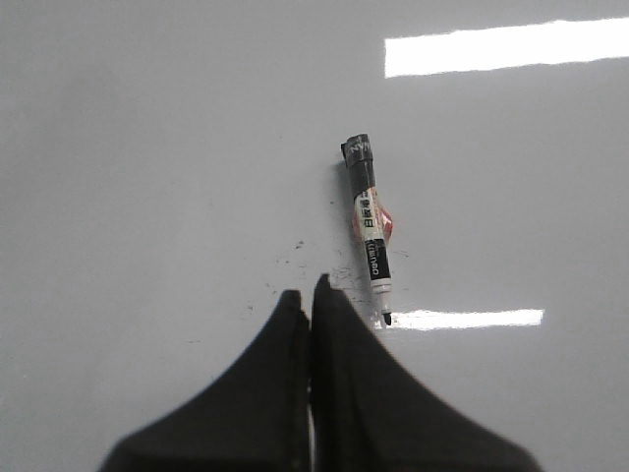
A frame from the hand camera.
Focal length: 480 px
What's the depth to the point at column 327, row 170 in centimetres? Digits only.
37.9

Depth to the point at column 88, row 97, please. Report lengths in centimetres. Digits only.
40.6

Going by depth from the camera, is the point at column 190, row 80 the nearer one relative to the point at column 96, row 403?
no

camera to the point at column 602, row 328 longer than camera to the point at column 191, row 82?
no

